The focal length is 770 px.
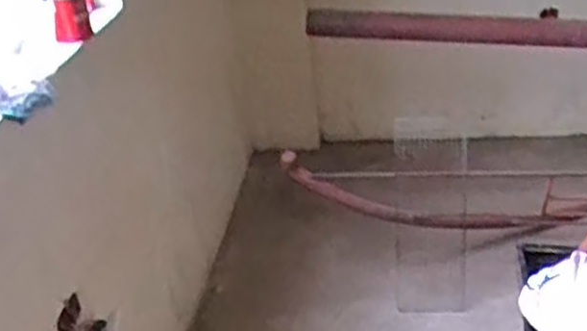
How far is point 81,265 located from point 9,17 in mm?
535

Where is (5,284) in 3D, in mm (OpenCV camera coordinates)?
(-450, 189, 1280)

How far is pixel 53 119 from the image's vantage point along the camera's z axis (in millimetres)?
1639

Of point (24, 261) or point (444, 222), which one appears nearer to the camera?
point (24, 261)

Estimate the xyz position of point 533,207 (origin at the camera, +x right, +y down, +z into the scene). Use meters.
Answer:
(0.795, 0.137, 2.462)

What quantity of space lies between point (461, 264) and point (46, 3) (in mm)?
1627

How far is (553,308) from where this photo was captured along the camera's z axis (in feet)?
4.11

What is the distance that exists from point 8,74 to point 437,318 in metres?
1.44

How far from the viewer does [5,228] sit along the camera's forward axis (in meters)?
1.31

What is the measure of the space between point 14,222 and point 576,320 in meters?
0.95

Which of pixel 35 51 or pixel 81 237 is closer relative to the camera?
pixel 35 51

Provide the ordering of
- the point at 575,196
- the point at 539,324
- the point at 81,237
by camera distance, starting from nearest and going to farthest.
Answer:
the point at 539,324
the point at 81,237
the point at 575,196

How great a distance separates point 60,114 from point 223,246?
1309 millimetres

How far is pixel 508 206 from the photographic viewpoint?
2440mm

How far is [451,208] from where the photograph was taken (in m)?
2.49

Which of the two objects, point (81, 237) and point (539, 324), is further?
point (81, 237)

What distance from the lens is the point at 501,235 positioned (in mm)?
2593

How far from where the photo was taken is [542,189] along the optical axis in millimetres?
2315

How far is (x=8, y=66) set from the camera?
1564 millimetres

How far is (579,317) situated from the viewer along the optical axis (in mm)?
1189

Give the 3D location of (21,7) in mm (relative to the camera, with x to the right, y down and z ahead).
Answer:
(-511, -299, 1573)

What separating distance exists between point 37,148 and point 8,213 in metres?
0.21

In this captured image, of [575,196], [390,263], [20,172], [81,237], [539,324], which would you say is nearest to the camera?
[539,324]
